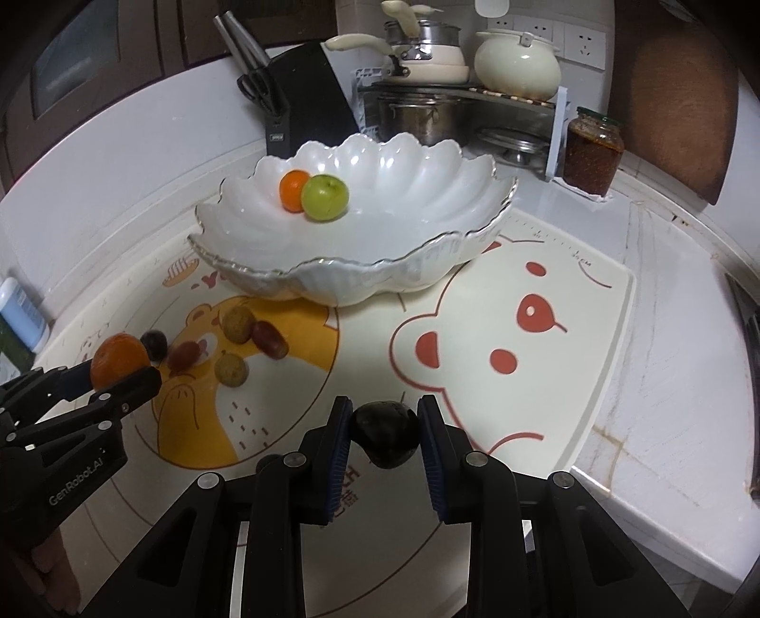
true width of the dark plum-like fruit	2.4 cm
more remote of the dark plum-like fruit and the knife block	the knife block
